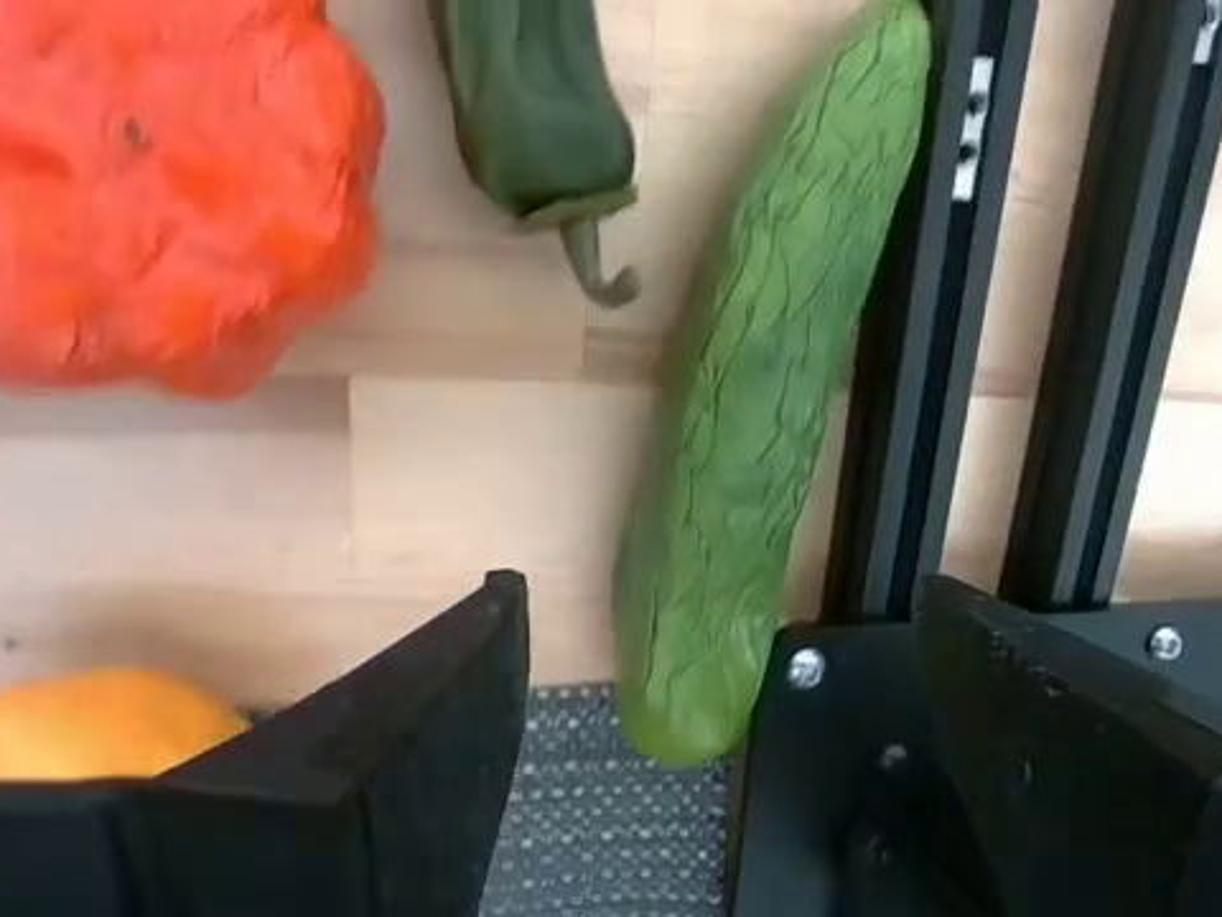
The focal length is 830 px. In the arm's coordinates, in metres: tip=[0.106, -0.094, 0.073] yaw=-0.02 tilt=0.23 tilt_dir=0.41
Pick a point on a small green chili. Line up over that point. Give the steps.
Small green chili: pixel (528, 110)
Spot straight below the gripper: (619, 443)
Gap right in the image ≈ -0.021 m
Gap up in the image ≈ 0.068 m
Image right, in the arm's axes = (cos(yaw), sin(yaw)) = (cos(-0.02), sin(-0.02)) = (1.000, -0.020)
Image up, in the arm's axes = (-sin(yaw), cos(yaw)) = (0.020, 1.000)
Move = gap right · image right + gap up · image up = -0.021 · (1.000, -0.020) + 0.068 · (0.020, 1.000) = (-0.020, 0.068) m
Target = tip + move = (0.106, -0.094) + (-0.020, 0.068) = (0.086, -0.026) m
Distance to move = √((-0.020)² + 0.068²) = 0.071 m
Lined up to begin with (within 0.02 m)? 0.071 ≥ 0.02, so no
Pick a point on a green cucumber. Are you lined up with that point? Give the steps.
Green cucumber: pixel (762, 421)
Spot straight below the gripper: (619, 443)
Gap right in the image ≈ 0.025 m
Gap up in the image ≈ 0.010 m
Image right, in the arm's axes = (cos(yaw), sin(yaw)) = (cos(-0.02), sin(-0.02)) = (1.000, -0.020)
Image up, in the arm's axes = (-sin(yaw), cos(yaw)) = (0.020, 1.000)
Move = gap right · image right + gap up · image up = 0.025 · (1.000, -0.020) + 0.010 · (0.020, 1.000) = (0.025, 0.009) m
Target = tip + move = (0.106, -0.094) + (0.025, 0.009) = (0.131, -0.085) m
Distance to move = √(0.025² + 0.009²) = 0.027 m
Lined up (within 0.02 m)? 0.027 ≥ 0.02, so no
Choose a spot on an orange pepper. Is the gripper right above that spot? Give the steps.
Orange pepper: pixel (115, 184)
Spot straight below the gripper: (619, 443)
Gap right in the image ≈ -0.078 m
Gap up in the image ≈ 0.054 m
Image right, in the arm's axes = (cos(yaw), sin(yaw)) = (cos(-0.02), sin(-0.02)) = (1.000, -0.020)
Image up, in the arm's axes = (-sin(yaw), cos(yaw)) = (0.020, 1.000)
Move = gap right · image right + gap up · image up = -0.078 · (1.000, -0.020) + 0.054 · (0.020, 1.000) = (-0.077, 0.056) m
Target = tip + move = (0.106, -0.094) + (-0.077, 0.056) = (0.029, -0.038) m
Distance to move = √((-0.077)² + 0.056²) = 0.095 m
Lined up (within 0.02 m)? 0.095 ≥ 0.02, so no
